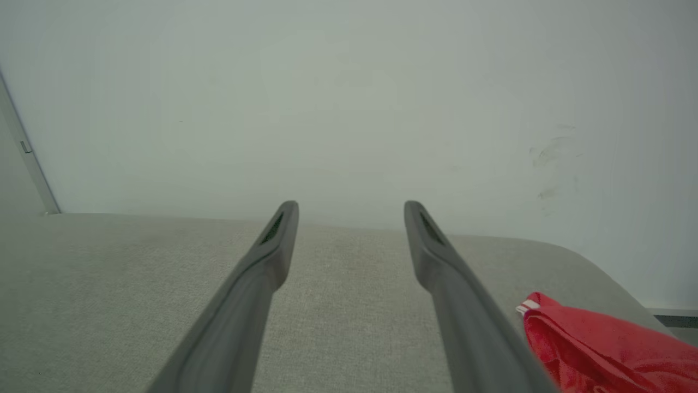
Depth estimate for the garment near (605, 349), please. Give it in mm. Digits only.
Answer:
206
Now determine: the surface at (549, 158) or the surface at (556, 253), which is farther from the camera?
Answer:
surface at (549, 158)
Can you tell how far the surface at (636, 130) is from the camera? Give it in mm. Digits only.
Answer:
508
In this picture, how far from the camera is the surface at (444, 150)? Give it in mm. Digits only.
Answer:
584
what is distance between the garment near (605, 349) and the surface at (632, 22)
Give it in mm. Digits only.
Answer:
582
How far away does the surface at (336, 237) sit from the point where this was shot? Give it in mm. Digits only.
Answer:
446
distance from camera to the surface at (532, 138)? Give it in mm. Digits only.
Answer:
546
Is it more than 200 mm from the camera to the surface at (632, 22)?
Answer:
Yep
